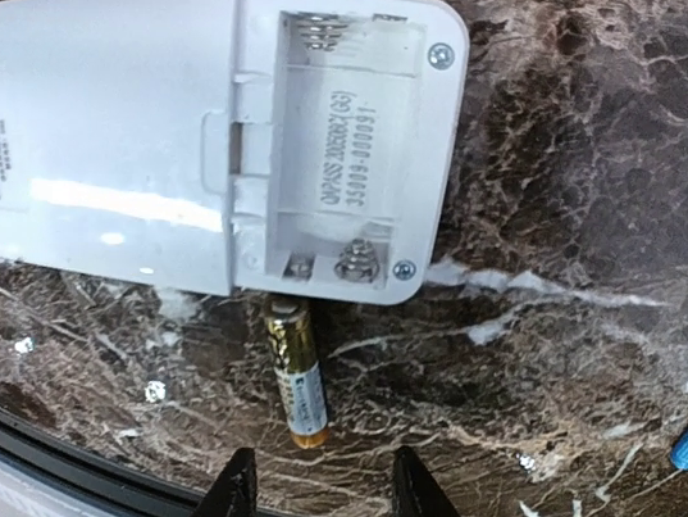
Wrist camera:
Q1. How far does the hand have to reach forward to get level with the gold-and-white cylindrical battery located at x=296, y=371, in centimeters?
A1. 1.1 cm

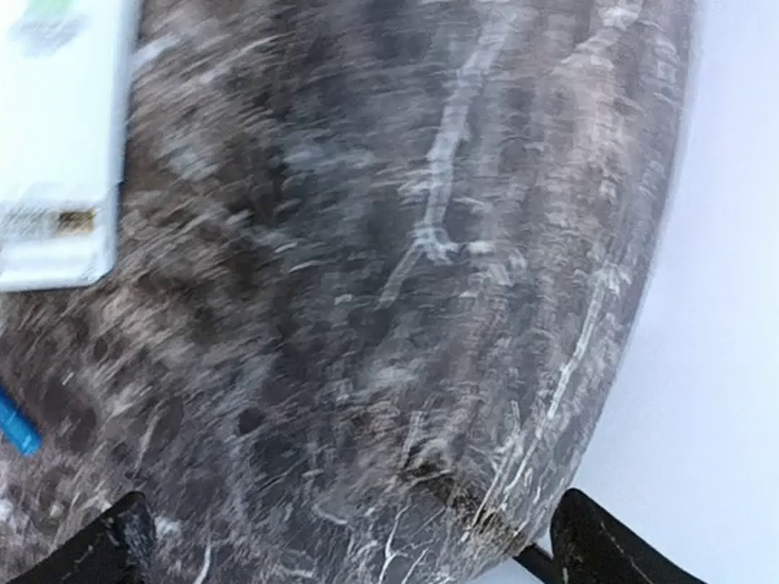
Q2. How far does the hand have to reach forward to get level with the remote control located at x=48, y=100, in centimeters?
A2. 8.3 cm

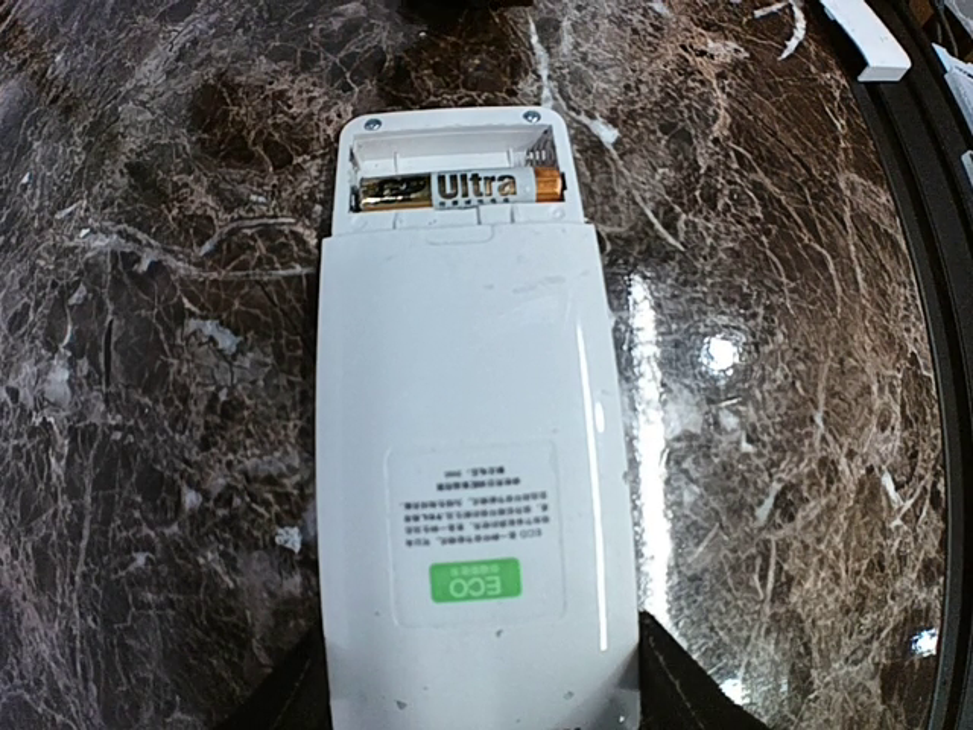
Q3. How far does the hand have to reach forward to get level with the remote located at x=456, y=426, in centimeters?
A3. 1.3 cm

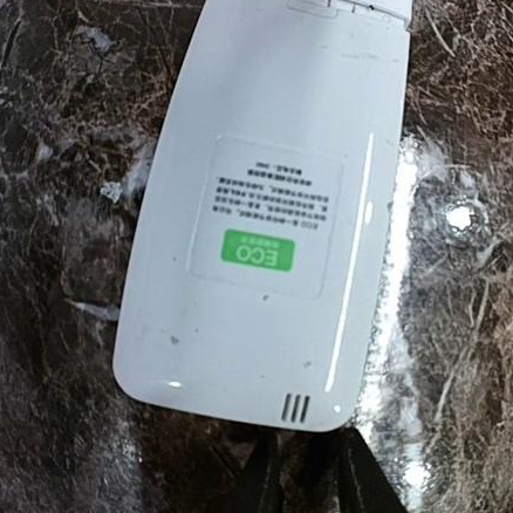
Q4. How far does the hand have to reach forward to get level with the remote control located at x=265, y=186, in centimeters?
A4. 1.8 cm

